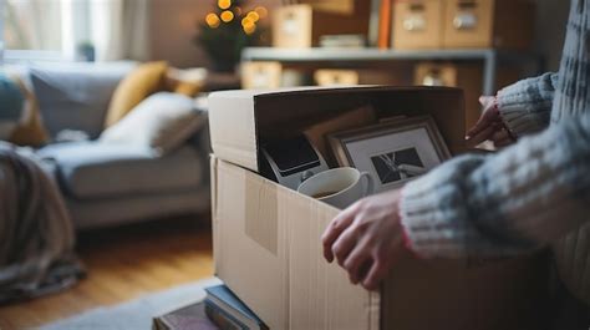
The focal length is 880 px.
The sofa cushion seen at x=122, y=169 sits 10 feet from the camera.
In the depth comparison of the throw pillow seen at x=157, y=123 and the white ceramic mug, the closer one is the white ceramic mug.
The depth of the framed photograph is 5 feet.
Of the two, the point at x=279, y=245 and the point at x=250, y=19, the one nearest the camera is the point at x=279, y=245.
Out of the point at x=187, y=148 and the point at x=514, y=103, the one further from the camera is the point at x=187, y=148.
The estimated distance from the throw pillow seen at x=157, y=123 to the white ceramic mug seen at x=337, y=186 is 6 feet.
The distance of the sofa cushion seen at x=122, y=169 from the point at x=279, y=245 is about 6 feet.
